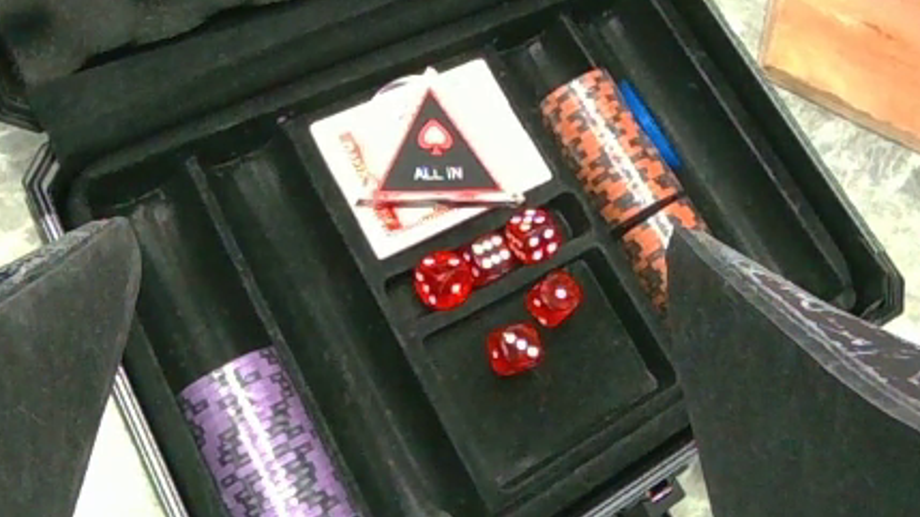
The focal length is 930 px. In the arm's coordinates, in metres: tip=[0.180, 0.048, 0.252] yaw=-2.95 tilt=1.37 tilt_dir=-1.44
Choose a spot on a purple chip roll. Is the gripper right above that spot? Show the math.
Purple chip roll: pixel (264, 453)
Going straight down, the gripper lands at: (254, 439)
Gap right in the image ≈ 0.004 m
Gap up in the image ≈ -0.005 m
Image right, in the arm's axes = (cos(yaw), sin(yaw)) = (cos(-2.95), sin(-2.95)) = (-0.982, -0.190)
Image up, in the arm's axes = (-sin(yaw), cos(yaw)) = (0.190, -0.982)
Move = gap right × image right + gap up × image up = 0.004 × (-0.982, -0.190) + (-0.005) × (0.190, -0.982) = (-0.005, 0.004) m
New position = tip + move = (0.180, 0.048) + (-0.005, 0.004) = (0.175, 0.052) m
Length of the move = √((-0.005)² + 0.004²) = 0.006 m
Lined up (within 0.02 m)? 0.006 < 0.02, so yes
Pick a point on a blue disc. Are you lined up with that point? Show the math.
Blue disc: pixel (629, 97)
Going straight down, the gripper lands at: (254, 439)
Gap right in the image ≈ 0.164 m
Gap up in the image ≈ 0.168 m
Image right, in the arm's axes = (cos(yaw), sin(yaw)) = (cos(-2.95), sin(-2.95)) = (-0.982, -0.190)
Image up, in the arm's axes = (-sin(yaw), cos(yaw)) = (0.190, -0.982)
Move = gap right × image right + gap up × image up = 0.164 × (-0.982, -0.190) + 0.168 × (0.190, -0.982) = (-0.129, -0.196) m
New position = tip + move = (0.180, 0.048) + (-0.129, -0.196) = (0.051, -0.148) m
Length of the move = √((-0.129)² + (-0.196)²) = 0.235 m
Lined up (within 0.02 m)? 0.235 ≥ 0.02, so no
